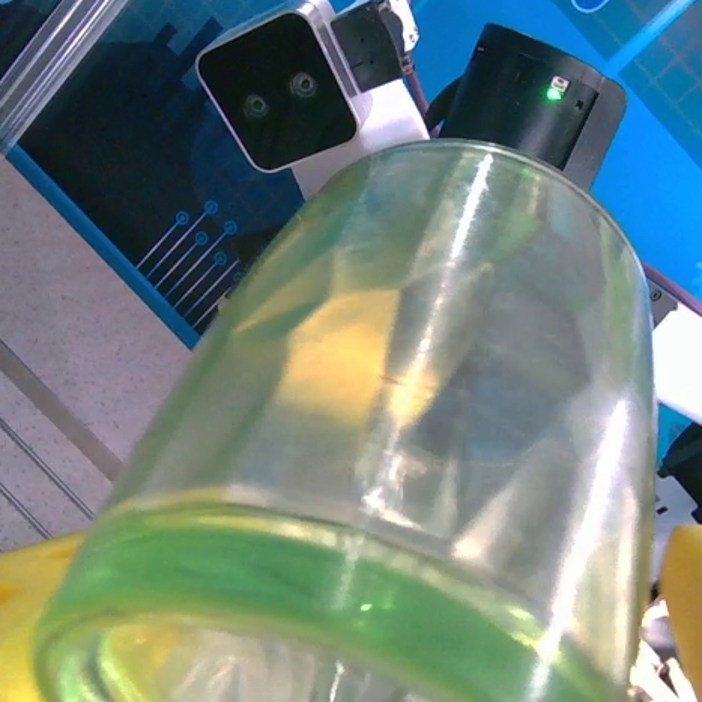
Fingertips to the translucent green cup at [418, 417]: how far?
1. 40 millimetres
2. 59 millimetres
1. 40 millimetres
